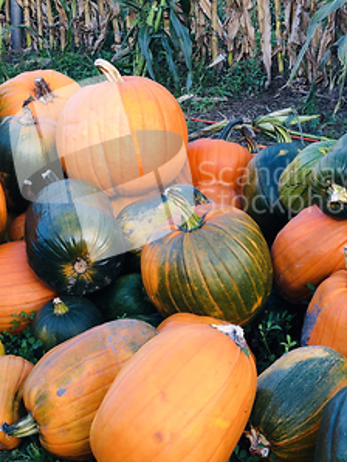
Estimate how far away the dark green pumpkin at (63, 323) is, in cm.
273.0
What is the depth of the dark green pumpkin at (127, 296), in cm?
293.4
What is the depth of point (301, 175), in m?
3.15
